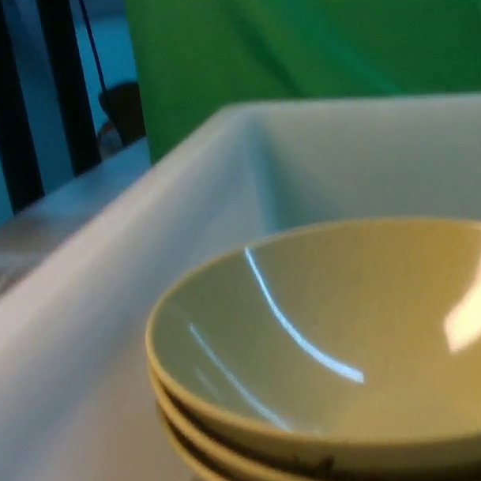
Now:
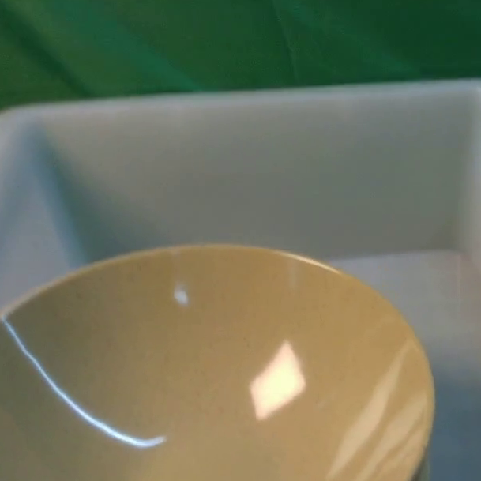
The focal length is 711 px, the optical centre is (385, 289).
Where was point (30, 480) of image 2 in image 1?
[244, 373]
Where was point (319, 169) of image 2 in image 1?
out of view
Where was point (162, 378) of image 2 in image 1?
[361, 318]
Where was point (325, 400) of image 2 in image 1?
out of view
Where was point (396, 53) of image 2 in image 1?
out of view
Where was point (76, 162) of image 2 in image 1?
[287, 151]
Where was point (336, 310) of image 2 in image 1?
out of view
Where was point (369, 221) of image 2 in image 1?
out of view
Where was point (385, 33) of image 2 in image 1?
out of view
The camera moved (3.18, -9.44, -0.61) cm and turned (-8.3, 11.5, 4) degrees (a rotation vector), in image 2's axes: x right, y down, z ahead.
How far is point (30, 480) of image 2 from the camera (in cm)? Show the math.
Match in image 1: (244, 373)
Lens distortion: small
With the camera's turn undone = (244, 373) rotated by (8.3, -11.5, -4) degrees = (92, 287)
Disparity in y = 287 - 480 = -193 px
Pixels from centre = 287 - 289 = -2 px
Depth = (focal length · move down - pixels from centre · move ahead) / disparity = (711 · (-9.44) - (-2) · (-0.61)) / (-193) = (-6711.84 - 1.22) / (-193) = -6713.06 / (-193) = 34.8 cm
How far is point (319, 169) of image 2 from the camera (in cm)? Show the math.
Match in image 1: out of view, so can't triangulate
Depth ≈ 61.6 cm
